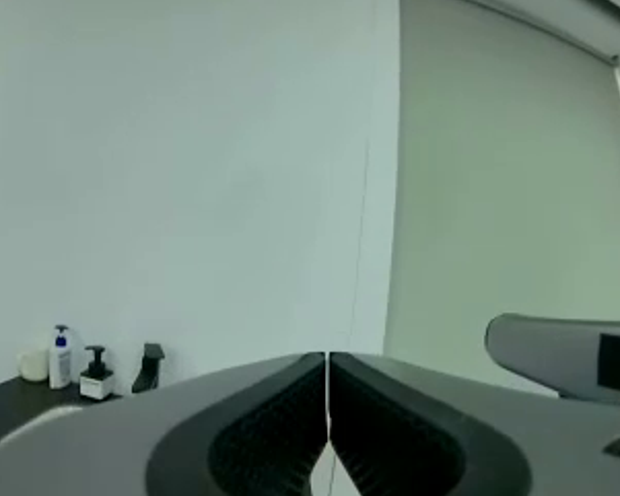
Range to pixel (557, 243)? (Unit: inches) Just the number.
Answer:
43.2
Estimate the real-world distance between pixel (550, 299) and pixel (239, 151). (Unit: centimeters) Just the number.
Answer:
131.2
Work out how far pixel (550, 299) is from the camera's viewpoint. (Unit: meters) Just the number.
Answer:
1.085
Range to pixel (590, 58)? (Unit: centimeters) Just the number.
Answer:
118.3
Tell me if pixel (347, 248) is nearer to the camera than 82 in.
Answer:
yes
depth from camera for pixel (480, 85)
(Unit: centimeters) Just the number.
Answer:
109.6
